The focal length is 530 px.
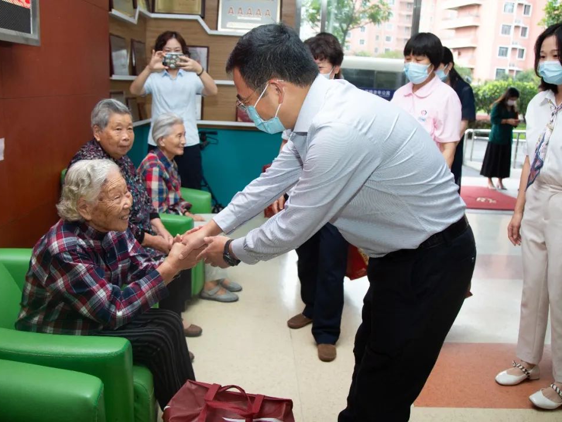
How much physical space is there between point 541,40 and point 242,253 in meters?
1.56

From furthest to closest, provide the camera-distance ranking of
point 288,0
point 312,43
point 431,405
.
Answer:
point 288,0, point 312,43, point 431,405

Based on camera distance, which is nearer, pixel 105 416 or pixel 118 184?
pixel 105 416

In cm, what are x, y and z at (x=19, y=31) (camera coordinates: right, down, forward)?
(-111, -76, 226)

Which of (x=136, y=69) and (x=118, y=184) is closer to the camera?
(x=118, y=184)

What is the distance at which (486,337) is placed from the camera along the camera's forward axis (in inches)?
119

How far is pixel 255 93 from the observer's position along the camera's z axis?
4.68ft

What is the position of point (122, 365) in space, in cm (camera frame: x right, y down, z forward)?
(-47, 46, 157)

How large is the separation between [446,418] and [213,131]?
399 centimetres

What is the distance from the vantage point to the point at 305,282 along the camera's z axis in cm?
300

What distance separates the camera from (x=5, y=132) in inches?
94.3

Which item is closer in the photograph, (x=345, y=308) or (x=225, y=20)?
(x=345, y=308)

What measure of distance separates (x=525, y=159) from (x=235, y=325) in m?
1.75

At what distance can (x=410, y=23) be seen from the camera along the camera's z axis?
5743mm

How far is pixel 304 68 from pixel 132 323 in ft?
3.60

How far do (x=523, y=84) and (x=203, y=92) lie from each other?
23.4 feet

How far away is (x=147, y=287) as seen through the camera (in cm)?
180

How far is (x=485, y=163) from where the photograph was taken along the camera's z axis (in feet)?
23.8

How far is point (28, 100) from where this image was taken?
261 centimetres

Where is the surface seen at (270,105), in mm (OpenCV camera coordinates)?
(-29, -288, 1439)

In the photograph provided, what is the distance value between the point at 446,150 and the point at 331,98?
1.52 metres

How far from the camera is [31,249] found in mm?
2085

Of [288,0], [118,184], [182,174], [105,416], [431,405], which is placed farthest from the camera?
[288,0]
